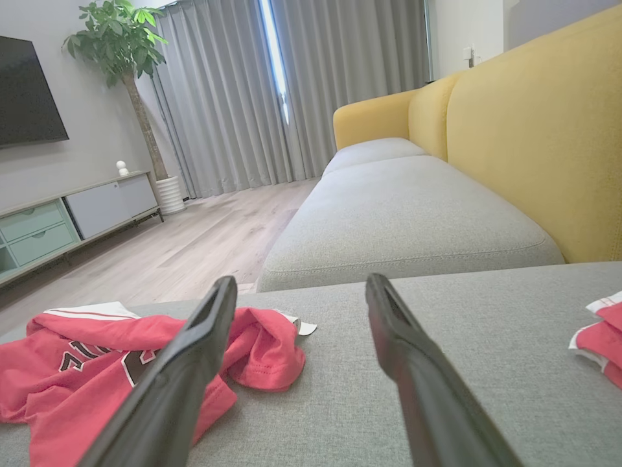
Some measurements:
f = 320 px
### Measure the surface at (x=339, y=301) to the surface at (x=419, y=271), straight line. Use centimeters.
23 centimeters

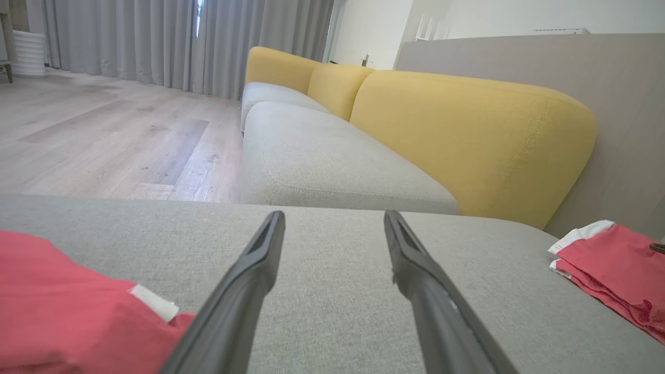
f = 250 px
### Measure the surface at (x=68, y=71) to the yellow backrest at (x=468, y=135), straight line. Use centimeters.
386 centimeters

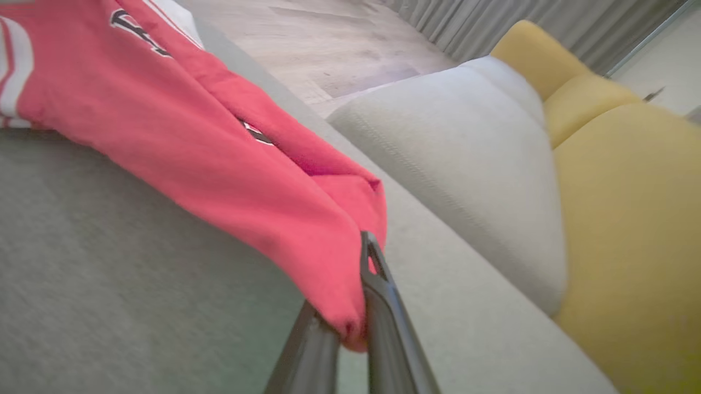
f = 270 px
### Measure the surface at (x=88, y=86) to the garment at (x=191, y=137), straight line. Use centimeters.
8 centimeters

